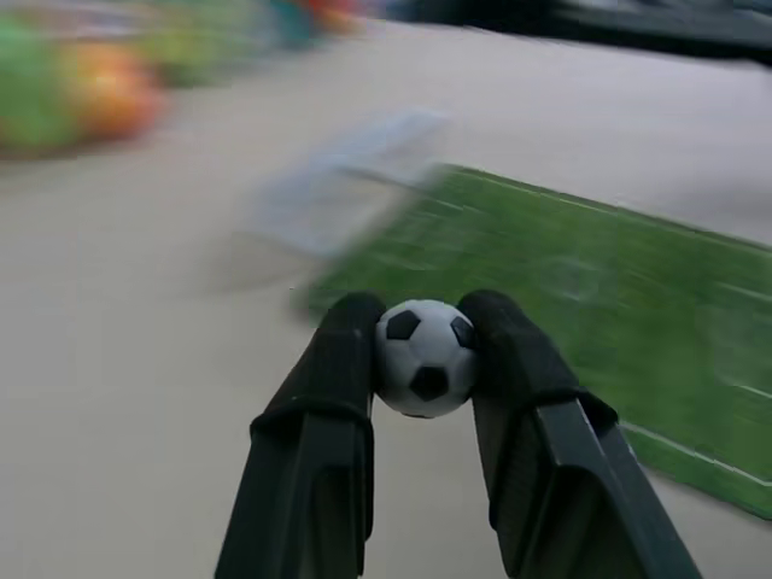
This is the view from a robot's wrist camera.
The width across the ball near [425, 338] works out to 1.7 centimetres.
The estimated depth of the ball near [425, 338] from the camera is 8.1 centimetres.
